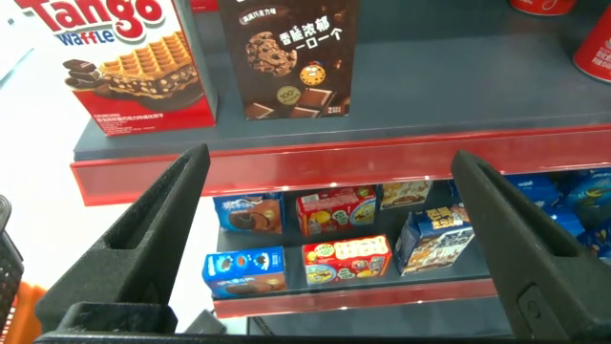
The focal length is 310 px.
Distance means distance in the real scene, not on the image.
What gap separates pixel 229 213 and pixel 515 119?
1.495ft

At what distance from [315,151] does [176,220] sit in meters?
0.149

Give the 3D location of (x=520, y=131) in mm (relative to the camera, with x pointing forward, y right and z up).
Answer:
(235, 164, 34)

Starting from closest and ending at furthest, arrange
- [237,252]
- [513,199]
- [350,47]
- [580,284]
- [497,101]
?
[580,284] → [513,199] → [350,47] → [497,101] → [237,252]

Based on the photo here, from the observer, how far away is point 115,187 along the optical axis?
0.244m

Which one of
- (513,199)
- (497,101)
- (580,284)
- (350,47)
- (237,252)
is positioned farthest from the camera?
(237,252)

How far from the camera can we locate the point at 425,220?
444mm

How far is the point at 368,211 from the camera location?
0.560m

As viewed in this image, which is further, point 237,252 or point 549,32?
point 237,252

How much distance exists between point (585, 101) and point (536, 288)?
0.248m

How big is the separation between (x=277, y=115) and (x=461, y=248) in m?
0.397

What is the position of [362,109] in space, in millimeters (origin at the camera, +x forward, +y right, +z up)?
(249, 46, 54)

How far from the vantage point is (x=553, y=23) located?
1.033 feet

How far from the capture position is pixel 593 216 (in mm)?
559

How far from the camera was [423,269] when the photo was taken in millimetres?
530

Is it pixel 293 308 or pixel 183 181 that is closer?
pixel 183 181

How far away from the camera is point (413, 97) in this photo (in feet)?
0.840

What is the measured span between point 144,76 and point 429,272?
1.668 feet

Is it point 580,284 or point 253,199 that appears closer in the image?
point 580,284

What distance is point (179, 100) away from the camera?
0.747 feet

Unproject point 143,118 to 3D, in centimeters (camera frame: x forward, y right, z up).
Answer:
(23.5, -12.1, 4.4)

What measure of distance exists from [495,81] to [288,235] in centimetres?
42.1

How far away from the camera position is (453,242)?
467 millimetres
